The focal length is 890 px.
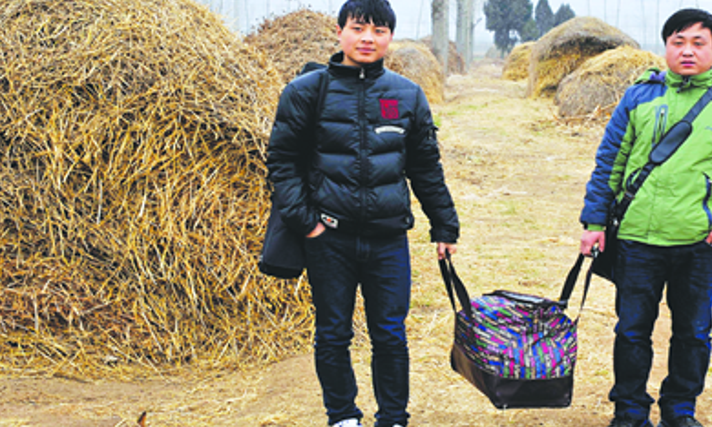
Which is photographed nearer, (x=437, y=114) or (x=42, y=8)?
(x=42, y=8)

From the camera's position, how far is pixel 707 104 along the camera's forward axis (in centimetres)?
378

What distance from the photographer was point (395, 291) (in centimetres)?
386

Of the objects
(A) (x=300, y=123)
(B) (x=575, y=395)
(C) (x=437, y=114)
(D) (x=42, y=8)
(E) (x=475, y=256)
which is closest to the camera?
(A) (x=300, y=123)

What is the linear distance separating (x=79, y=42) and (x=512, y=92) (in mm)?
24646

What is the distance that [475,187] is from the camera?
38.4ft

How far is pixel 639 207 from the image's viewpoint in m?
3.83

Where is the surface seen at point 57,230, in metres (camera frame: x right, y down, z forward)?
(-1.73, 0.09, 5.46)

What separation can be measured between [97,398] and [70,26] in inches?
93.1

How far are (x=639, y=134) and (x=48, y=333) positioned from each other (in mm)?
3483

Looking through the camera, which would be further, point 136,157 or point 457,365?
point 136,157

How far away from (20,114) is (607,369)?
149 inches

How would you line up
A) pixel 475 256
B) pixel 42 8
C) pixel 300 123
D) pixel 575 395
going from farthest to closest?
1. pixel 475 256
2. pixel 42 8
3. pixel 575 395
4. pixel 300 123

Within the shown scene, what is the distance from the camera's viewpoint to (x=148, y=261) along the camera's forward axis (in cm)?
543

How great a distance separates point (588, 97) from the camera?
1893cm

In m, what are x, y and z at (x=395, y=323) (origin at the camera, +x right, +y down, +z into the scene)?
(0.17, 0.47, 3.90)

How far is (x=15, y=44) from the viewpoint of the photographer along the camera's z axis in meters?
5.70

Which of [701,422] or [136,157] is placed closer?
[701,422]

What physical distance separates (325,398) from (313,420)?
0.50m

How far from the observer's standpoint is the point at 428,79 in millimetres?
22369

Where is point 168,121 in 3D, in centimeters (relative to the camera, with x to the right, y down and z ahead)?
(-114, -57, 562)

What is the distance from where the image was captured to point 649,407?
4.14m

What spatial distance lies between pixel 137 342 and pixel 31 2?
7.59ft
